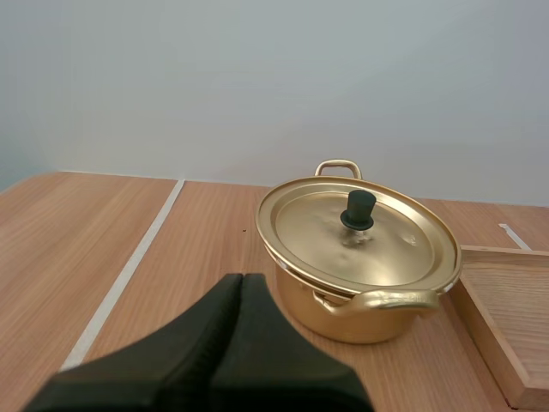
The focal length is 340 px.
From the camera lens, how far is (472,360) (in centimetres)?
26.4

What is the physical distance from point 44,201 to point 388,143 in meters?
0.460

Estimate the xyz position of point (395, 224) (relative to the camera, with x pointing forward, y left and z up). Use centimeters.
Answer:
(29.7, -10.3, -2.0)

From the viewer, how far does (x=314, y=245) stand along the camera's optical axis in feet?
0.850

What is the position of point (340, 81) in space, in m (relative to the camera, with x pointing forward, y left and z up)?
(0.418, -0.078, 0.149)

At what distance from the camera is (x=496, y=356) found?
0.251 metres

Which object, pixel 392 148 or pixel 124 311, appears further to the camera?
pixel 392 148

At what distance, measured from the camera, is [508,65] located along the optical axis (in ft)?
1.315

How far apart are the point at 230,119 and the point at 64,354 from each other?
31.5 cm

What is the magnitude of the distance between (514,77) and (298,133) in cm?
27.4

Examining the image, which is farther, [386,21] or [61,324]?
[386,21]

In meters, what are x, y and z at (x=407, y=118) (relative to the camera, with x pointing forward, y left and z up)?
(0.438, -0.169, 0.109)

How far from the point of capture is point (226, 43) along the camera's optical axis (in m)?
0.400

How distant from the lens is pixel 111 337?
0.857 ft

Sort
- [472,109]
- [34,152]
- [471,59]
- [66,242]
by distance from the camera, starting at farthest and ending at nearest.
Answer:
[34,152], [472,109], [471,59], [66,242]

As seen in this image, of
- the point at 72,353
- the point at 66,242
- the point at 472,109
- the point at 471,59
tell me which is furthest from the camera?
the point at 472,109

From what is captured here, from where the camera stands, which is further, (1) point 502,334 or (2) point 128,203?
(2) point 128,203

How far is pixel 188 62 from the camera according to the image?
412 millimetres

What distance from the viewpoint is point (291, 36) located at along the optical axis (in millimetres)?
393

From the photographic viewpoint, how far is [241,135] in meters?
0.460

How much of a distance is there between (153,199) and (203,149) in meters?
0.097

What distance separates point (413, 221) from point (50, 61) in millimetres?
468

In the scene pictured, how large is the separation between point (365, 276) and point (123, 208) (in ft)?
1.071
